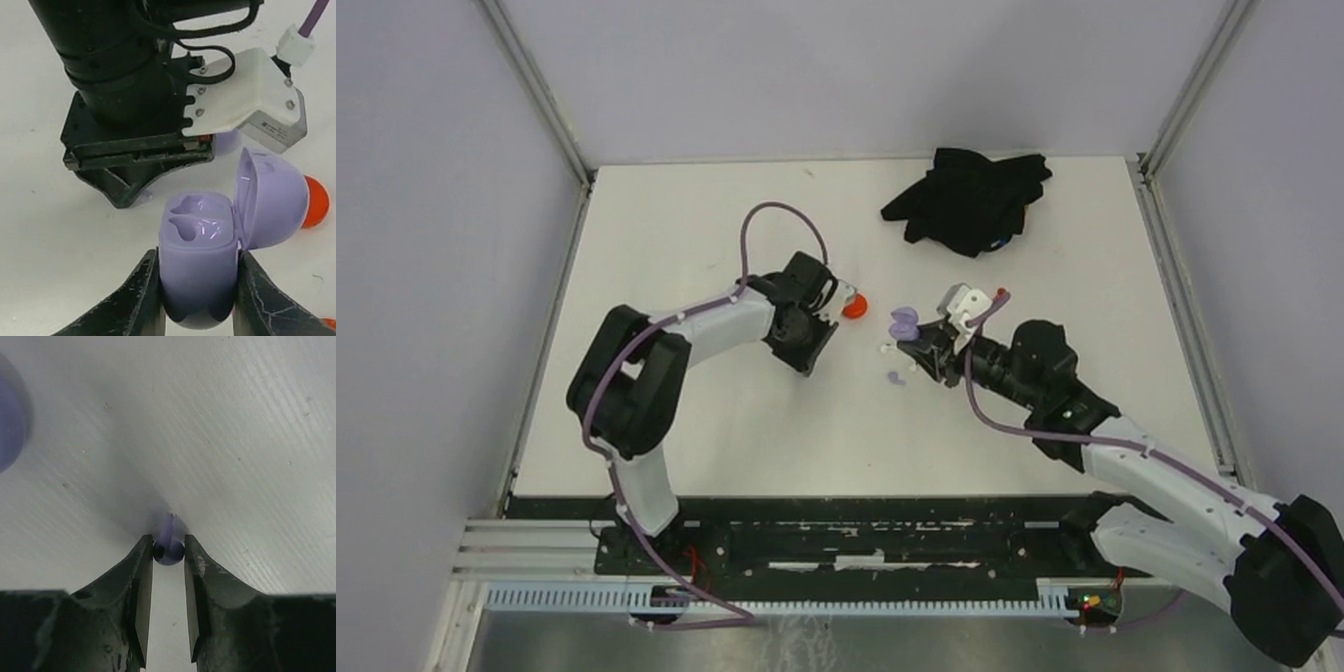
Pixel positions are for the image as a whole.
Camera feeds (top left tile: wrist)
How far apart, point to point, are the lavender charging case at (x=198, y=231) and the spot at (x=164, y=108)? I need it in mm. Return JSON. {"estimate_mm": 185}
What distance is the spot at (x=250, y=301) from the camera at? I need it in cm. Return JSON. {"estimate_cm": 9.7}
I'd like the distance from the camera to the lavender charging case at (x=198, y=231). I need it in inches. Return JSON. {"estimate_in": 4.6}
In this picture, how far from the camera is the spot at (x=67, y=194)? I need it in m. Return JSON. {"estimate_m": 0.396}
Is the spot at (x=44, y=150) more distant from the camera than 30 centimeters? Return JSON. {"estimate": true}
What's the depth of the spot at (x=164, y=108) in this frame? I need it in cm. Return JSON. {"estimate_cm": 29.4}
